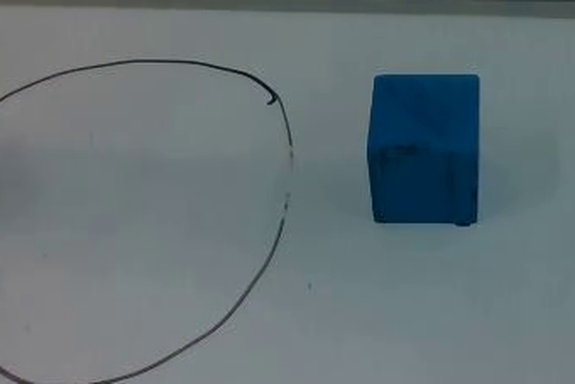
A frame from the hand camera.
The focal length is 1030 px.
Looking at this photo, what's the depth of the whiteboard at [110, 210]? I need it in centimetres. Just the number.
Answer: 50
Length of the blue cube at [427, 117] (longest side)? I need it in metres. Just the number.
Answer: 0.07
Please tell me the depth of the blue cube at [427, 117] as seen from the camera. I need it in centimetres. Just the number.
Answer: 46
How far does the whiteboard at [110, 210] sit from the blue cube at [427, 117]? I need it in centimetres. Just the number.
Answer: 16
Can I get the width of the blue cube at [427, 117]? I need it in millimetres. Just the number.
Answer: 48
